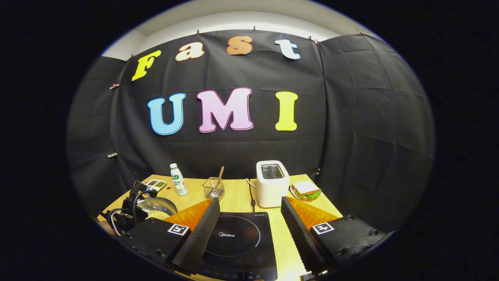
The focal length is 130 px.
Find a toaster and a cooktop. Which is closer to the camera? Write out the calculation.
Toaster: pixel (273, 183), depth ≈ 43.2 cm
Cooktop: pixel (237, 238), depth ≈ 26.9 cm
Compare the depths: 26.9 < 43.2
Answer: cooktop
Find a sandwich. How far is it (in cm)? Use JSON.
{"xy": [306, 189], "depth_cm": 50.0}
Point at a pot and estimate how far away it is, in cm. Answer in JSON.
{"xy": [160, 207], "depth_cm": 38.6}
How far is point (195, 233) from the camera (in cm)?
6.3
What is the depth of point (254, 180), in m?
0.738
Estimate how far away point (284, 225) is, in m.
0.353
